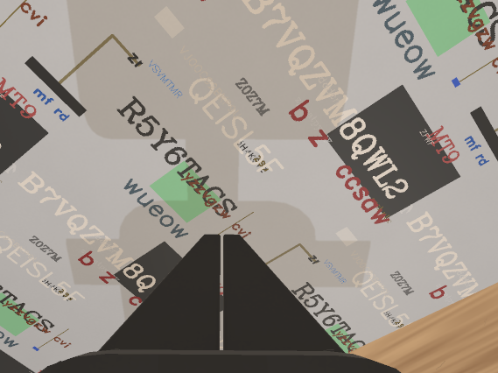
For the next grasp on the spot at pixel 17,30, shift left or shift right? left
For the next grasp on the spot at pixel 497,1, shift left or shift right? right
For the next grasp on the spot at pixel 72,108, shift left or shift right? left
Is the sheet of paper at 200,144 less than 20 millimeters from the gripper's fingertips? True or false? false
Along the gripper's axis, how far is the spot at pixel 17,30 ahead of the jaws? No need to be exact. 0.04 meters
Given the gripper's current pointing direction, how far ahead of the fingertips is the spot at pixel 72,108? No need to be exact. 0.04 meters
